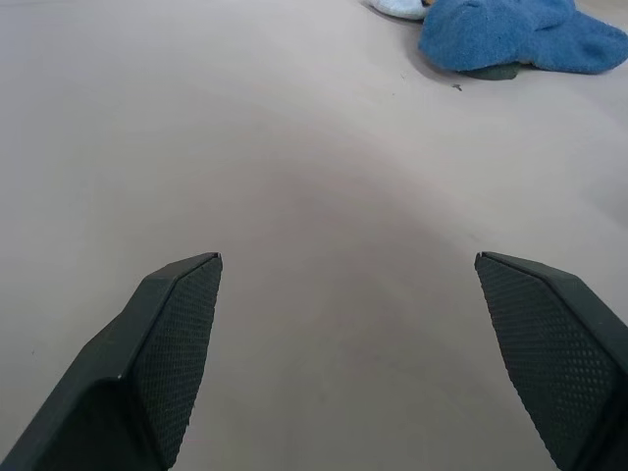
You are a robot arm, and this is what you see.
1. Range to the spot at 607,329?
around 6.2 cm
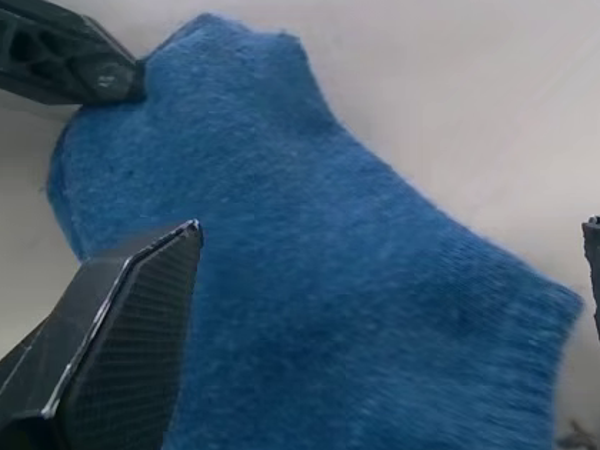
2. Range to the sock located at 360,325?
around 12.3 cm
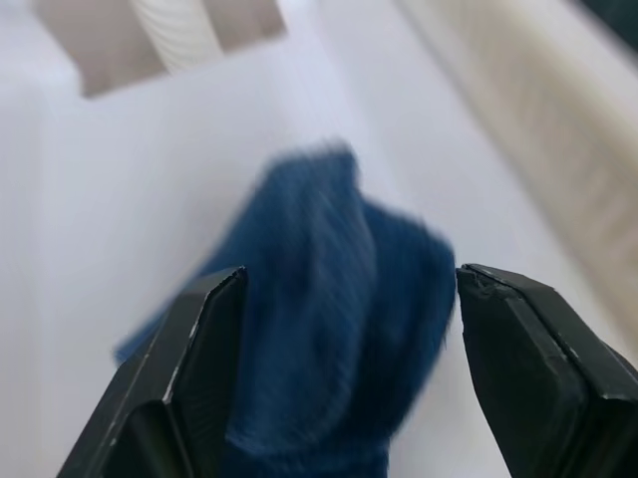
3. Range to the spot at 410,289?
around 10.6 cm
